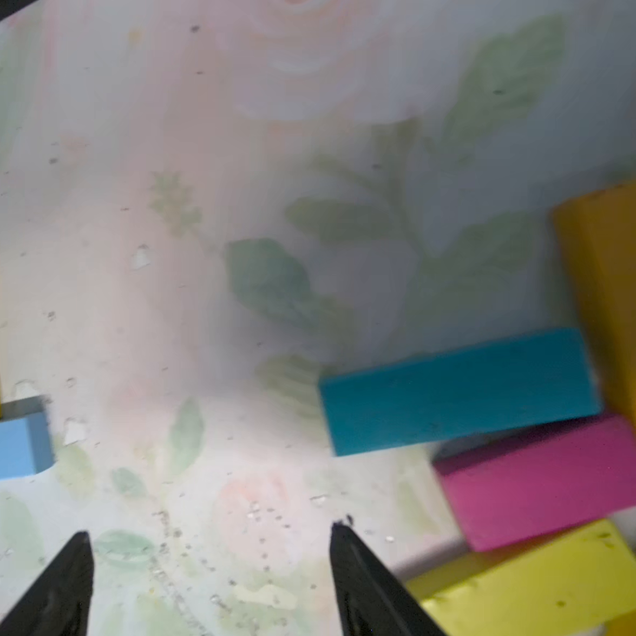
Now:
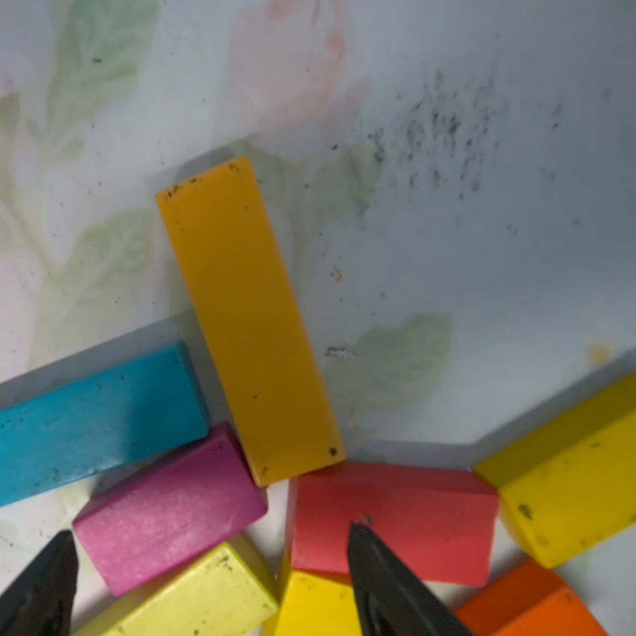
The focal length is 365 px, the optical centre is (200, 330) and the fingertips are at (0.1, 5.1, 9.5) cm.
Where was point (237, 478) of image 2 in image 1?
[630, 458]
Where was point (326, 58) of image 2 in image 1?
out of view
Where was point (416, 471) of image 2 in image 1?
out of view
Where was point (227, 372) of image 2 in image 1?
[634, 356]
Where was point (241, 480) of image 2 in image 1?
[634, 460]
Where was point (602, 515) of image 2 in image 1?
out of view
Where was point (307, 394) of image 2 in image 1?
out of view
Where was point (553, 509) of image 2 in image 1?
out of view
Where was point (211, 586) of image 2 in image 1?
[584, 560]
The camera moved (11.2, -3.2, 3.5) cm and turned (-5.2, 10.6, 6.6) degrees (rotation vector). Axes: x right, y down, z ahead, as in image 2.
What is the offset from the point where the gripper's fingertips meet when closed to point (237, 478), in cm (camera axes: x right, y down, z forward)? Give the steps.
In image 1: (630, 458)
Lens distortion: small
Without the rotation = (630, 458) rotated by (5.2, -10.6, -6.6) degrees = (498, 367)
Parallax in x = 498 - 237 = 261 px
Pixels from centre = 498 - 200 = 298 px
Depth = (focal length × move right - pixels from centre × move ahead) / parallax = (365 × 11.2 - 298 × 3.5) / 261 = (4088 - 1043) / 261 = 3045 / 261 = 11.7 cm
Right of the camera ≈ 1.2 cm
Down from the camera ≈ 4.4 cm
Offset = (right, down, depth) - fingertips = (1.2, 4.4, 11.7) - (0.1, 5.1, 9.5) = (1.1, -0.7, 2.2) cm
If I closed now, would that point be between the fingertips? no
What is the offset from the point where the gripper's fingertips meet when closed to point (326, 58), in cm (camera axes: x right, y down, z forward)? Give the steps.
In image 1: out of view, so can't triangulate
Depth ≈ 11.3 cm
Right of the camera ≈ 3.9 cm
Down from the camera ≈ -7.9 cm
Offset = (right, down, depth) - fingertips = (3.9, -7.9, 11.3) - (0.1, 5.1, 9.5) = (3.8, -13.0, 1.8) cm
If I closed now, would that point be between the fingertips? no
